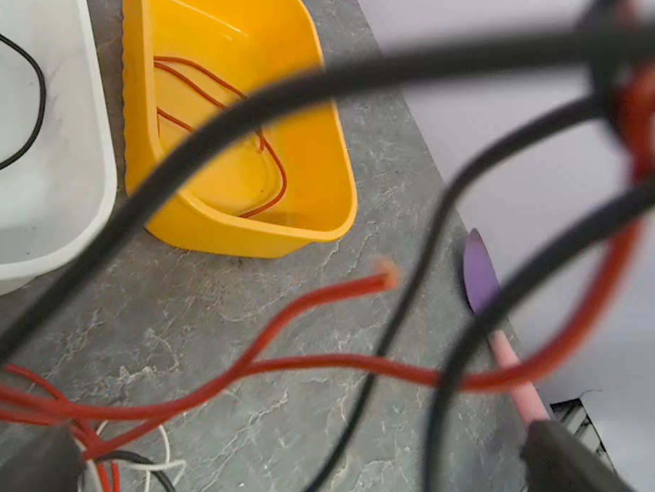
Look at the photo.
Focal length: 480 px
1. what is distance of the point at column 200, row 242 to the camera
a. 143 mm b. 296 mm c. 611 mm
b.
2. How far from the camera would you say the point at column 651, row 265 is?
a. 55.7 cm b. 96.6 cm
a.
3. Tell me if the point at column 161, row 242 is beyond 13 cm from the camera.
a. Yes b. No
a.
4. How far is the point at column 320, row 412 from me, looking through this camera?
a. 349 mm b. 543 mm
a.
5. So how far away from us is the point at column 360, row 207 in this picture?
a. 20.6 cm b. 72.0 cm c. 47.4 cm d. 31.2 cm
c.
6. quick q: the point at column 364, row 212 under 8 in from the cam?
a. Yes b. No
b.
